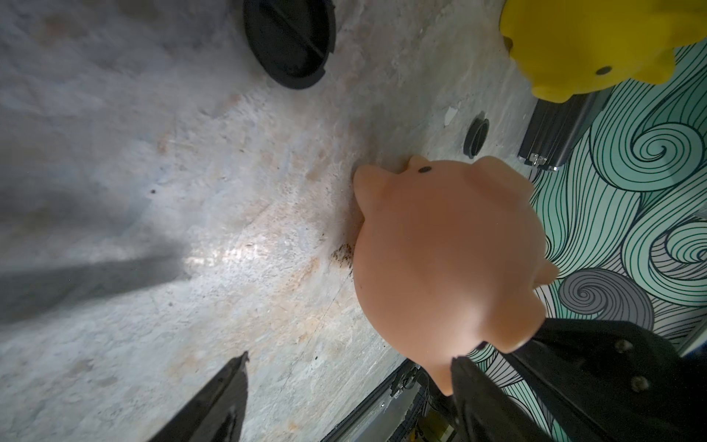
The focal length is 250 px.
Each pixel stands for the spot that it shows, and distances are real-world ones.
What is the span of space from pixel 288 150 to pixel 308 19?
0.152 feet

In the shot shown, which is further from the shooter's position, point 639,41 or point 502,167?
point 639,41

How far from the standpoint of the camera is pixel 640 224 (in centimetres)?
54.5

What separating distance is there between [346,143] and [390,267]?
68 millimetres

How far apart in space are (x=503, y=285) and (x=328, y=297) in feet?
0.387

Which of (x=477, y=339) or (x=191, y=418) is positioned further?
(x=477, y=339)

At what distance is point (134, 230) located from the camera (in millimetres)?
84

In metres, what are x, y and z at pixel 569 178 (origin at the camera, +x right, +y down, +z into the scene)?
(0.550, -0.110, 0.613)

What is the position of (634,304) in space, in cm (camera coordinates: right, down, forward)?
(65.1, 16.7, 56.1)

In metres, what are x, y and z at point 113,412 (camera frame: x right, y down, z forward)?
(-0.101, 0.075, 0.106)

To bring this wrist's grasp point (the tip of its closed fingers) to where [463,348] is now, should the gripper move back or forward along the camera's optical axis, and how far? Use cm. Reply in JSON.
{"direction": "forward", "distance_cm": 3.0}

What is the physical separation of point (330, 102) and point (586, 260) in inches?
30.72

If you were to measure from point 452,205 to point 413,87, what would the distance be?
8.1 centimetres

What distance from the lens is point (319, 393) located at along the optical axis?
0.257 m

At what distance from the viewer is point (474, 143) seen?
0.837 ft

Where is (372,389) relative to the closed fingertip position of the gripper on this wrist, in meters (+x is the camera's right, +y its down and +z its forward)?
(0.041, 0.207, 0.321)

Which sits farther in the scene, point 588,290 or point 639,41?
point 588,290

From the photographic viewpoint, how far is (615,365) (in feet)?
0.430

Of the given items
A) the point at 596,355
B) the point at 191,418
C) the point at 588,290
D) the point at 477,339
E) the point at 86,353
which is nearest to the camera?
the point at 191,418

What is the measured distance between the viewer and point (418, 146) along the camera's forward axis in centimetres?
18.9

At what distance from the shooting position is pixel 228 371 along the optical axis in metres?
0.084

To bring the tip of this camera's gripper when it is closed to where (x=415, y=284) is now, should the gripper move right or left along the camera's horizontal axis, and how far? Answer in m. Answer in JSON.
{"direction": "right", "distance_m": 0.034}

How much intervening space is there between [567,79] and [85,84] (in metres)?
0.271

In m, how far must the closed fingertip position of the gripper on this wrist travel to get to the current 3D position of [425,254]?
0.059

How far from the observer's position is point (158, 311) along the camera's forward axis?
101 millimetres

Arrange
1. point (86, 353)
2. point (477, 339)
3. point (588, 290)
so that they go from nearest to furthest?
point (86, 353)
point (477, 339)
point (588, 290)

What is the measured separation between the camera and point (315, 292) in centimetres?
17.5
